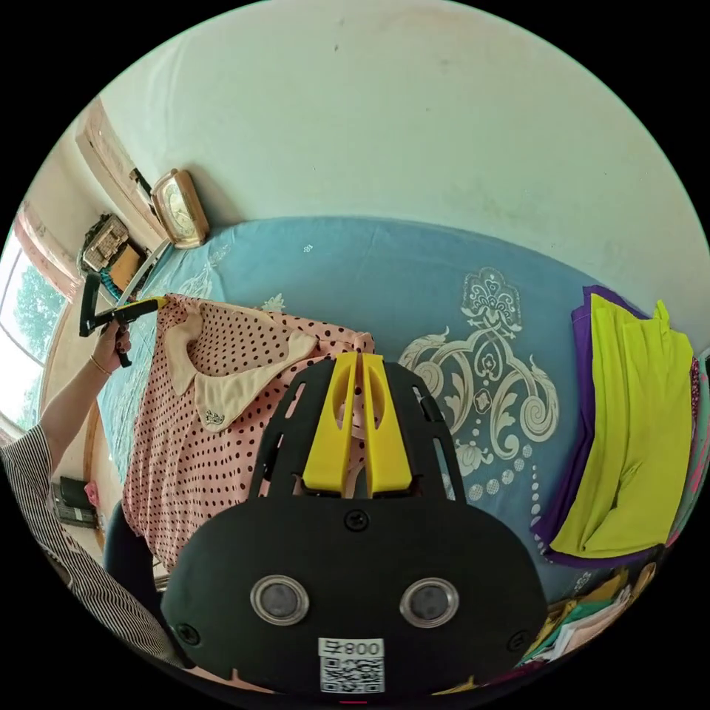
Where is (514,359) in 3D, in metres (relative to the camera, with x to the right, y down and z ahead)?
(0.238, -0.003, 0.260)

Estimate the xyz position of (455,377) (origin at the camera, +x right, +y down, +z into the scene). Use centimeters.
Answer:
(13.9, 2.2, 27.3)

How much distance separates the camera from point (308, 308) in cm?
37.7

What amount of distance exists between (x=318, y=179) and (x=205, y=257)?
52.4cm

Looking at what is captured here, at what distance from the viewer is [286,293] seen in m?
0.409

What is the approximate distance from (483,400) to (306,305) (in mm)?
340

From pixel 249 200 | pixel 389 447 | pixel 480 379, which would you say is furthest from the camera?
pixel 249 200

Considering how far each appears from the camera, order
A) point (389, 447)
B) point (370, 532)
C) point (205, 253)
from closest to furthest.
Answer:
point (370, 532)
point (389, 447)
point (205, 253)

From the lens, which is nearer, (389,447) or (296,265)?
(389,447)

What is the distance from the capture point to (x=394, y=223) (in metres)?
0.424

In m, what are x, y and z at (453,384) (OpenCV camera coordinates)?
(0.135, 0.031, 0.270)

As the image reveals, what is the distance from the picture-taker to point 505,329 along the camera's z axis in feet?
0.921

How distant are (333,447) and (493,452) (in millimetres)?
258

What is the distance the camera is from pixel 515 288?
30.2cm

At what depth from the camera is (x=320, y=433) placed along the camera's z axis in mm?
73

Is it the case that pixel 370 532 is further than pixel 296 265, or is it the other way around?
pixel 296 265

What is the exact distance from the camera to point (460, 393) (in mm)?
262

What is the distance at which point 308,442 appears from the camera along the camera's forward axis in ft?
0.229

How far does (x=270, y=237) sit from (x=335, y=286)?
34.7 centimetres

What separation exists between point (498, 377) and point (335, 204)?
1.842 ft

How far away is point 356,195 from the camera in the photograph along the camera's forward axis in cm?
42.3

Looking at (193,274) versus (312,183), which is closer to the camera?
(312,183)

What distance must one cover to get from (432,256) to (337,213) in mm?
314
